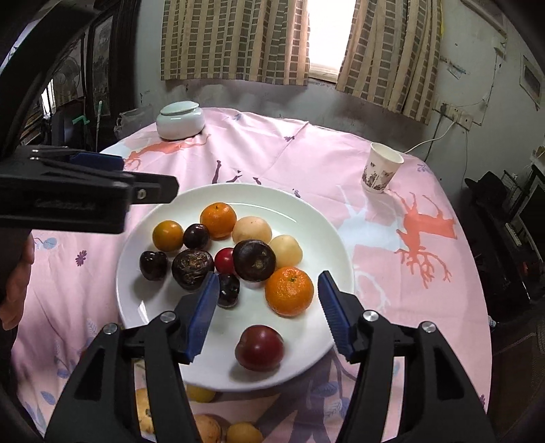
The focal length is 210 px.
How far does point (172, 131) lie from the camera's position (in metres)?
0.46

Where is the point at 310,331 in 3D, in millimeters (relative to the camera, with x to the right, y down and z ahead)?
(39, 103, 177)

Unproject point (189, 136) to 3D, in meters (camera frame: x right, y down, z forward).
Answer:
(-0.213, -0.229, 0.498)

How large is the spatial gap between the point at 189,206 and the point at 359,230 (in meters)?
0.25

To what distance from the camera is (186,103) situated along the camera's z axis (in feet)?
1.54

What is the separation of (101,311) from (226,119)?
602 mm

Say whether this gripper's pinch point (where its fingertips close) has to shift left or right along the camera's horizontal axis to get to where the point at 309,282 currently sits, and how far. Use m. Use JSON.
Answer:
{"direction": "right", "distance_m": 0.035}

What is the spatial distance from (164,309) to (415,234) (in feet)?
1.22

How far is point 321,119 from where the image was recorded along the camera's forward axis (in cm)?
99.3

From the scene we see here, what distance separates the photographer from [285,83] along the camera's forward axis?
0.84m

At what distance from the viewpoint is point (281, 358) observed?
0.466 feet

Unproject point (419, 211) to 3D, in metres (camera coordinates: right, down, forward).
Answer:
(0.289, -0.022, 0.331)

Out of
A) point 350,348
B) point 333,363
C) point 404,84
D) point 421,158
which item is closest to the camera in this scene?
point 350,348

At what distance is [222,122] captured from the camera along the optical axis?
571 millimetres

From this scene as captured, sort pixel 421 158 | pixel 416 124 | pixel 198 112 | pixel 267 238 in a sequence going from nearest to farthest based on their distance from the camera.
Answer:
pixel 267 238 < pixel 198 112 < pixel 416 124 < pixel 421 158

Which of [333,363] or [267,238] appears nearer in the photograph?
[333,363]

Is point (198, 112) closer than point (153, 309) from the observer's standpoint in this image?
No

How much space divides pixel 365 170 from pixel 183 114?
0.45m

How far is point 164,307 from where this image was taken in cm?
18.4

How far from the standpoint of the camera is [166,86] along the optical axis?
1.09 m

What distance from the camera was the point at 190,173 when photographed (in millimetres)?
371

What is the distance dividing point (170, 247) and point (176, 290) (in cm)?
4.9

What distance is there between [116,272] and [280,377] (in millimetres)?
187

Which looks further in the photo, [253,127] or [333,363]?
[253,127]

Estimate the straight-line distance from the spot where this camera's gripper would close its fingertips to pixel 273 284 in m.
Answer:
0.06

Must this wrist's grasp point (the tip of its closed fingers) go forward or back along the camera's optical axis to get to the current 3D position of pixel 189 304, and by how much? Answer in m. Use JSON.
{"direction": "back", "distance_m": 0.043}

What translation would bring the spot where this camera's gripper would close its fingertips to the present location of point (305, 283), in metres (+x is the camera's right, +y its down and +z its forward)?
(0.031, 0.018, 0.053)
